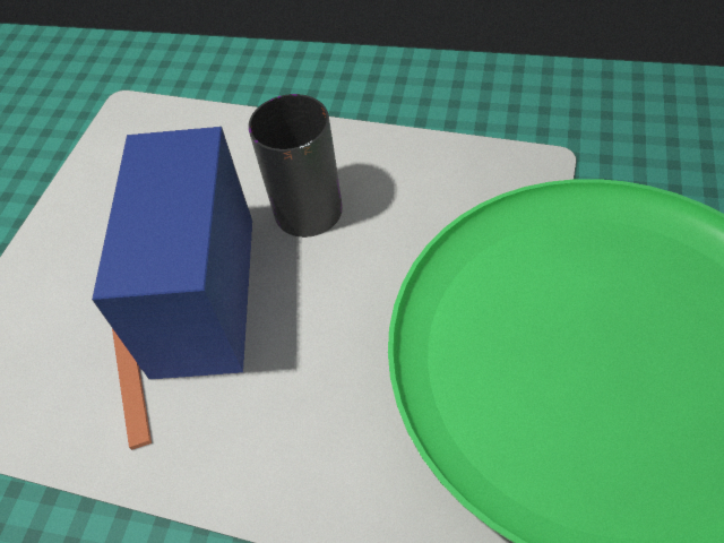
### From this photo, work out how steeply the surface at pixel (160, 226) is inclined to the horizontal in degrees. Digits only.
0

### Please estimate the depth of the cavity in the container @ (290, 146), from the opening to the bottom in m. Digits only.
0.084

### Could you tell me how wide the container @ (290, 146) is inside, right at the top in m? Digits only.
0.051

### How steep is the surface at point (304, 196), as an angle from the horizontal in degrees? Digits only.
89

